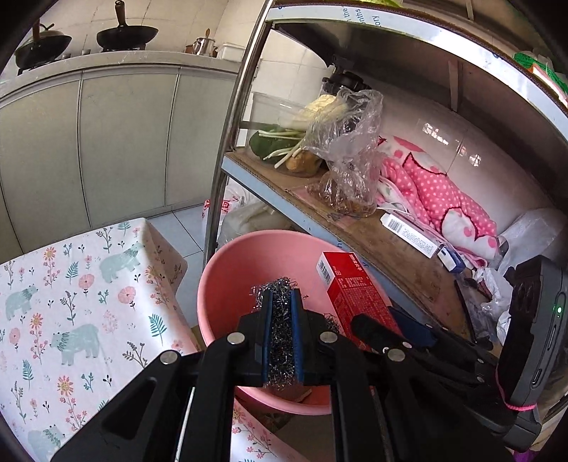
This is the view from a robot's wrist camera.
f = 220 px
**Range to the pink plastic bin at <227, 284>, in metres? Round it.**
0.24 metres

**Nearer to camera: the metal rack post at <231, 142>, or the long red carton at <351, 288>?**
The long red carton

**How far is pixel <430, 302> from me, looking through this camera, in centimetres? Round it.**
27 centimetres

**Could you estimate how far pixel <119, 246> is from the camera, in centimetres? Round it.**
22 centimetres

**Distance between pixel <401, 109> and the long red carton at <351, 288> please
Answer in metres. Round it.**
0.64 metres

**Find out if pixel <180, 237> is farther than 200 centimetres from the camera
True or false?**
False

